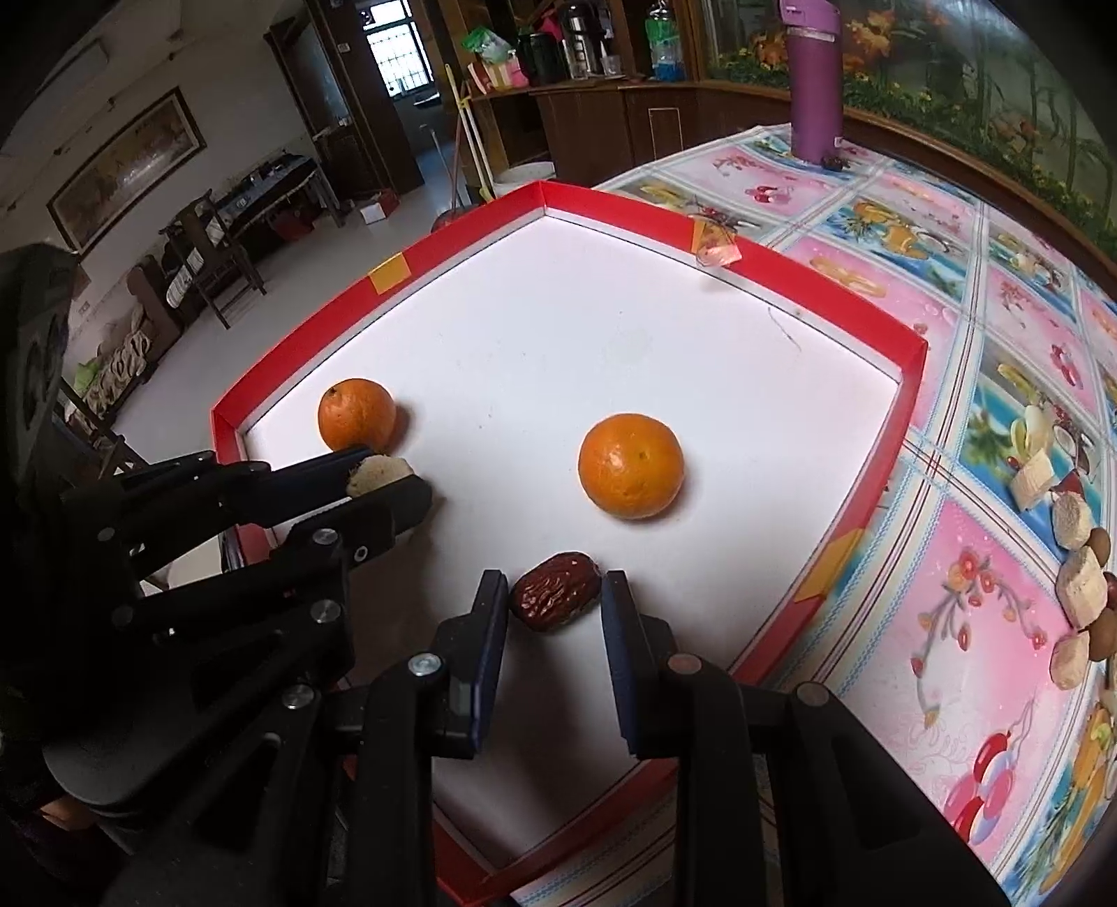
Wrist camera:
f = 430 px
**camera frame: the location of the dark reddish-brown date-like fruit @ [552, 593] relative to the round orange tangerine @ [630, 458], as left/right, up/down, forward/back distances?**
Left 0.9 inches, down 1.5 inches, back 0.2 inches.

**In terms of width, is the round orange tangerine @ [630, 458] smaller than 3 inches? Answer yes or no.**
Yes.

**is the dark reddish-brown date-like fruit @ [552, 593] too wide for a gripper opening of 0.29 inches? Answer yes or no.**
Yes.

